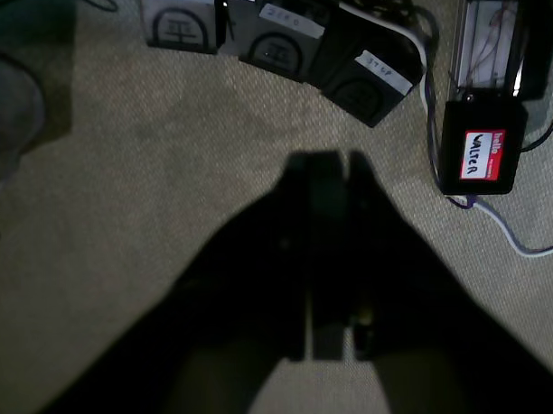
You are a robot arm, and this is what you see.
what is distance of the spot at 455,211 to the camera About 82.4 cm from the camera.
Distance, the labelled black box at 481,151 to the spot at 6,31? Around 64.2 cm, point to point.
